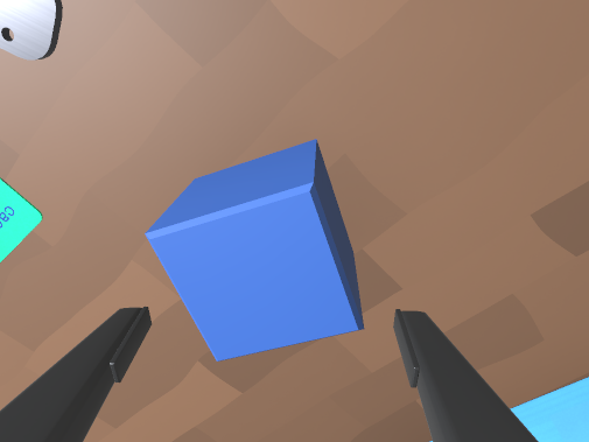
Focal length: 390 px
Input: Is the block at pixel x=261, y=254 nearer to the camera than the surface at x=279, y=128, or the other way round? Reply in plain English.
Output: Of the surface at x=279, y=128 and the block at pixel x=261, y=254, the camera is closer to the block at pixel x=261, y=254.
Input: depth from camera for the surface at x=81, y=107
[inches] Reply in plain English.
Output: Relative to the camera, the surface at x=81, y=107 sits at a depth of 5.3 in.
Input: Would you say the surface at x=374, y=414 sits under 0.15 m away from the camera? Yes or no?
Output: no
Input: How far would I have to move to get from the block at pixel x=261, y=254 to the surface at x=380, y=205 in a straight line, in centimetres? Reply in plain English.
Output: Between the block at pixel x=261, y=254 and the surface at x=380, y=205, the distance is 6.0 cm.
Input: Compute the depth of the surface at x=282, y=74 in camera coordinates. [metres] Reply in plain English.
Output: The distance from the camera to the surface at x=282, y=74 is 0.125 m.
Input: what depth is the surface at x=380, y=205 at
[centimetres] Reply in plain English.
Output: In this image, the depth of the surface at x=380, y=205 is roughly 14.2 cm.
